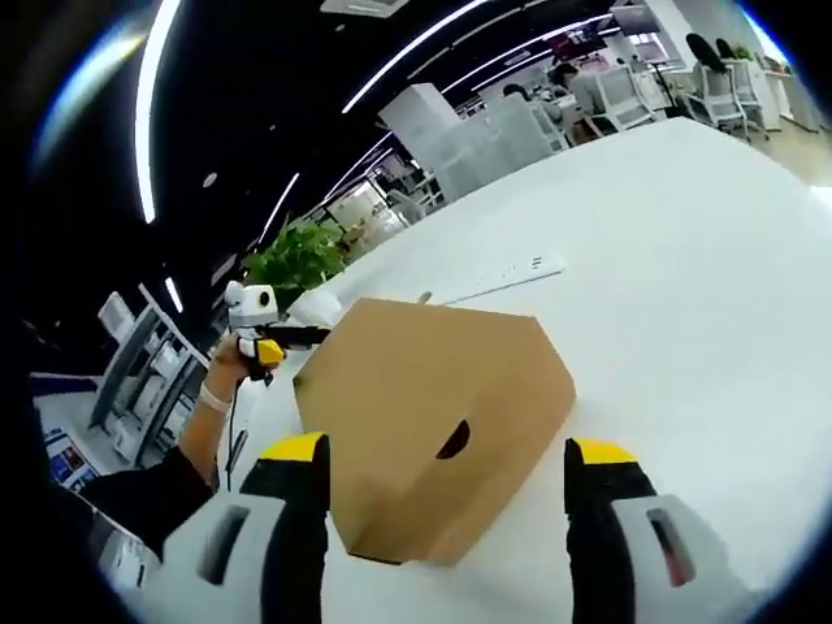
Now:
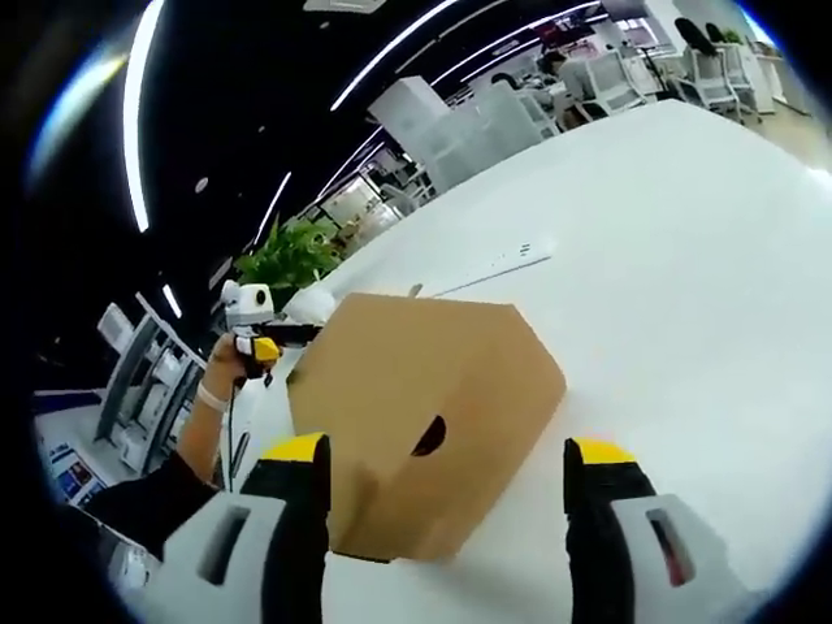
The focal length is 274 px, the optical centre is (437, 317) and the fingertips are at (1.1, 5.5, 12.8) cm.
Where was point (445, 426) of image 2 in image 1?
[469, 430]
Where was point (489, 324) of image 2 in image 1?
[510, 335]
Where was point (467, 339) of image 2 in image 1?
[490, 347]
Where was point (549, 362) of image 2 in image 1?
[563, 373]
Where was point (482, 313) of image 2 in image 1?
[503, 324]
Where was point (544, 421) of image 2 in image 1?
[553, 430]
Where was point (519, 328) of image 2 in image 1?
[540, 340]
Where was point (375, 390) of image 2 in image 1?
[392, 396]
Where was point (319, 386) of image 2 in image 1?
[329, 392]
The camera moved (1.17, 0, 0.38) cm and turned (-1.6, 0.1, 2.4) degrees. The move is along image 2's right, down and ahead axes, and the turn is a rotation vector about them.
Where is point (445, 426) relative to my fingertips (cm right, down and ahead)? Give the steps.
Same point in image 1: (469, 430)
Lens distortion: small
Corrected for the turn = (469, 430) rotated by (1.6, -0.1, -2.4) degrees = (473, 420)
Disparity in x = 473 − 445 = 28 px
Pixels from centre = 473 − 437 = 36 px
Depth = (focal length × move right − pixels from centre × move ahead) / disparity = (274 × 1.17 − 36 × 0.38) / 28 = (320.58 − 13.68) / 28 = 306.9 / 28 = 11.0 cm
Right of the camera ≈ 0.4 cm
Down from the camera ≈ 4.6 cm
From the fingertips = (right, down, depth) − fingertips = (0.4, 4.6, 11.0) − (1.1, 5.5, 12.8) = (-0.7, -0.9, -1.8) cm
Is that point where the fingertips would close? yes
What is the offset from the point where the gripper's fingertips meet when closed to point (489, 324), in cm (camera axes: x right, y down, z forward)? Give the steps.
Same point in image 1: (510, 335)
Lens distortion: small
Corrected for the turn = (510, 335) rotated by (1.6, -0.1, -2.4) degrees = (510, 324)
Disparity in x = 510 − 489 = 21 px
Pixels from centre = 510 − 437 = 73 px
Depth = (focal length × move right − pixels from centre × move ahead) / disparity = (274 × 1.17 − 73 × 0.38) / 21 = (320.58 − 27.74) / 21 = 292.84 / 21 = 13.9 cm
Right of the camera = (x − centre x) × depth / focal length = (489 − 437) × 13.9 / 274 = 2.6 cm
Down from the camera = (y − centre y) × depth / focal length = (324 − 317) × 13.9 / 274 = 0.4 cm
From the fingertips = (right, down, depth) − fingertips = (2.6, 0.4, 13.9) − (1.1, 5.5, 12.8) = (1.5, -5.1, 1.1) cm
Is that point where the fingertips would close? no
